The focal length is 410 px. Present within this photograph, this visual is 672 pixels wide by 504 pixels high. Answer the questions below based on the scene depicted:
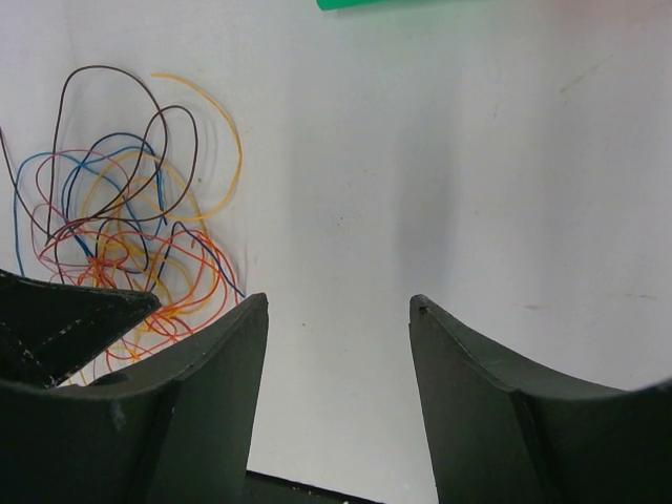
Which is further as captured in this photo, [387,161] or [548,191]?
[387,161]

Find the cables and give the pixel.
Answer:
(126,221)

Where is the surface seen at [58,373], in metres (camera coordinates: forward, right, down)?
(0.242, -0.168, 0.071)

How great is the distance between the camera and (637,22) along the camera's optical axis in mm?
230

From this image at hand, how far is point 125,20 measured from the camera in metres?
0.341

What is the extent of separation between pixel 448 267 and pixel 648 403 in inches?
9.65

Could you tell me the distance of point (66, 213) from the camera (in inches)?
15.26

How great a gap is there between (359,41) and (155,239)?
0.232 metres

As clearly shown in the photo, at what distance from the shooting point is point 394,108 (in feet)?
0.913

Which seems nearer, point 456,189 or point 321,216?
point 456,189

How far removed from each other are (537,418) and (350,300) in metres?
0.254

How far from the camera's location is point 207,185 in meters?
0.333

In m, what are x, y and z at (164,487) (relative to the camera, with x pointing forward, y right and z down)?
(0.068, -0.030, 0.039)

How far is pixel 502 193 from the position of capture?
26.3 centimetres

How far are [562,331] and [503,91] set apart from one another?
15.6 centimetres

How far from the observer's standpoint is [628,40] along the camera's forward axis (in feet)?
0.760

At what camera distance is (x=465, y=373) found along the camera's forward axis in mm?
82

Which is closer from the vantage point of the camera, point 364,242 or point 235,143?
point 364,242
